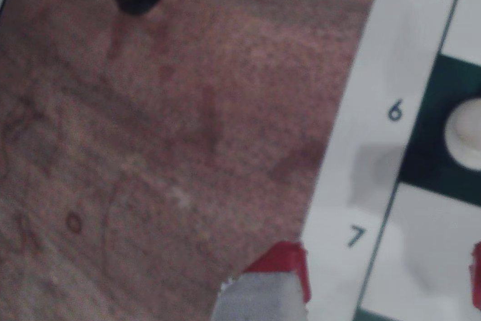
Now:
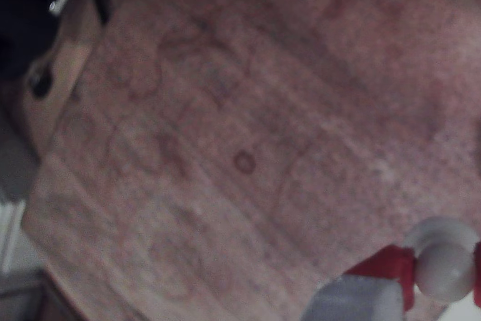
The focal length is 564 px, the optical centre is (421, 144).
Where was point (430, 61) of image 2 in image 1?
[198, 69]
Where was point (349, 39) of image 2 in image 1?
[129, 73]
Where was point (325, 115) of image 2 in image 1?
[123, 156]
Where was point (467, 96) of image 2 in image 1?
[239, 93]
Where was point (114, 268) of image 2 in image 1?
out of view
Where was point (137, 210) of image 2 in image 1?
[17, 291]
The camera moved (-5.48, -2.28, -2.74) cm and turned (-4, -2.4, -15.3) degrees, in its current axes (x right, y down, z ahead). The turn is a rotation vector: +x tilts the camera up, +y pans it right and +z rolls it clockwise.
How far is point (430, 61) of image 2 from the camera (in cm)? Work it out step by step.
In image 1: (198, 69)
Lens distortion: too large to triangulate
Depth by eye: about 18.7 cm
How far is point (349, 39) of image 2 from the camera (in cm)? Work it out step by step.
In image 1: (129, 73)
Lens distortion: too large to triangulate
Depth by eye: about 19.0 cm
